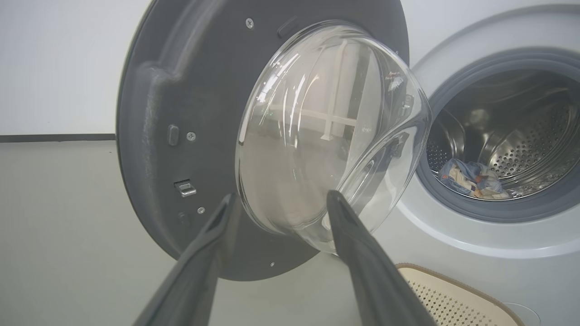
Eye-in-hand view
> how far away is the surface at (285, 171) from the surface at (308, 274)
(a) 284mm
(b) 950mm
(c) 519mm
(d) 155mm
c
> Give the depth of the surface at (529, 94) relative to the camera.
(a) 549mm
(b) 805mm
a
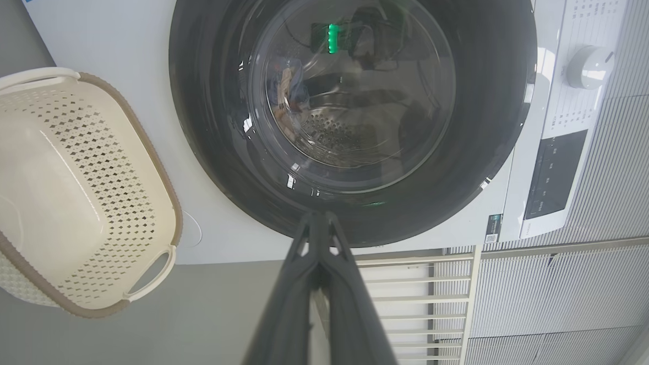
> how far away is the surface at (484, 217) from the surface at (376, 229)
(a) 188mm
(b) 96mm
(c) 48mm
a
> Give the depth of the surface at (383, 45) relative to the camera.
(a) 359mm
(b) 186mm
a
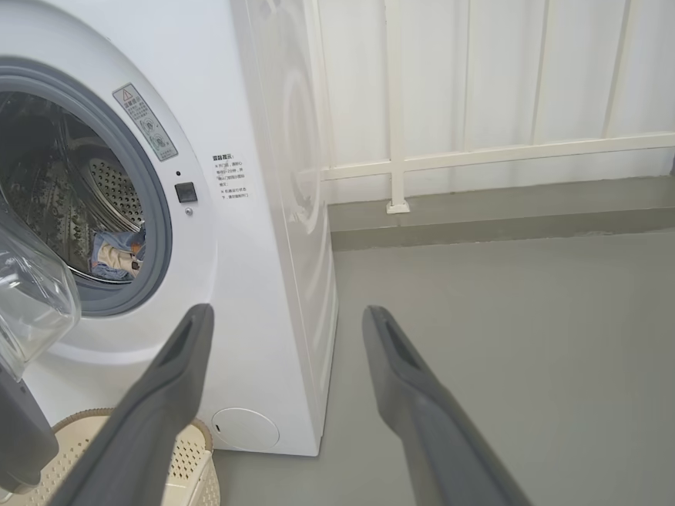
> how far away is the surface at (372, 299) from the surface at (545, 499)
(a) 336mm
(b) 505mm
b
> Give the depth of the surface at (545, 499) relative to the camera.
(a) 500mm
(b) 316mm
a
